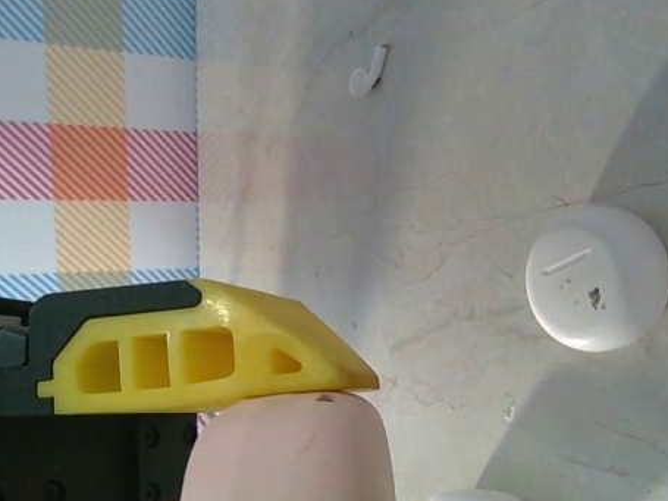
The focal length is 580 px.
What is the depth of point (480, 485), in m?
0.272
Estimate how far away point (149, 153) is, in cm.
71.7
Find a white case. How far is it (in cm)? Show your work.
Position in the image: (596, 276)
Edge pixels: (598, 206), (598, 351)
Apparent size = 351 - 206 = 145 px
Actual size ≈ 4.9 cm
Depth = focal length · actual size / apparent size = 580 · 4.9 / 145 = 19.6 cm
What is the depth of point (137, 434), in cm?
15.7
